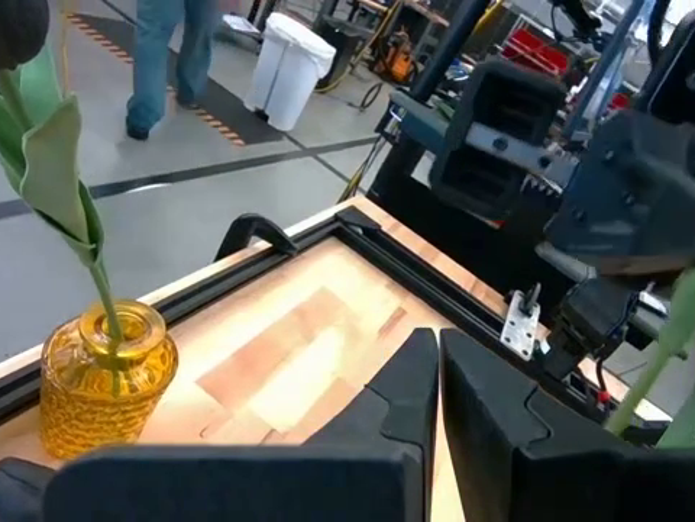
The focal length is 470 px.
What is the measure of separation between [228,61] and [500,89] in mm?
3981

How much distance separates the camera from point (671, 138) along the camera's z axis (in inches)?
5.99

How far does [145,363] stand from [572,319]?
52.2 centimetres

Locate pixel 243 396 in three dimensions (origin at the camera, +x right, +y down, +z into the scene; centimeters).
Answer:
(-8.6, 11.5, 40.6)

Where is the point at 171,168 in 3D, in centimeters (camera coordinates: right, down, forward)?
(-79.9, -42.1, 224.8)

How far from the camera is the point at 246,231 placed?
22.30 inches

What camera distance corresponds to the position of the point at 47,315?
1.387 m

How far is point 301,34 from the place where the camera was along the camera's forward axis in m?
2.968

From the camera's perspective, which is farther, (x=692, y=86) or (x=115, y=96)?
(x=115, y=96)

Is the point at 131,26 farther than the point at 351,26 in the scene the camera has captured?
No

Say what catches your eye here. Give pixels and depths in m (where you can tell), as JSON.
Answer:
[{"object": "amber vase", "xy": [102, 380], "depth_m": 0.282}, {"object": "stem", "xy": [671, 322]}]

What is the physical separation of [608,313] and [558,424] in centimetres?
58.5

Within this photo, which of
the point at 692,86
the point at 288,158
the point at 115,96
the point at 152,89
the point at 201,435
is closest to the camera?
the point at 692,86

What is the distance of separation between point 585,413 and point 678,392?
308.5 centimetres

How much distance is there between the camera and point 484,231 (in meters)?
0.996

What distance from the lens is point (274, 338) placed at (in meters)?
0.475

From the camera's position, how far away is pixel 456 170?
0.202 m

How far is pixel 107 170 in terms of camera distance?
6.649 feet
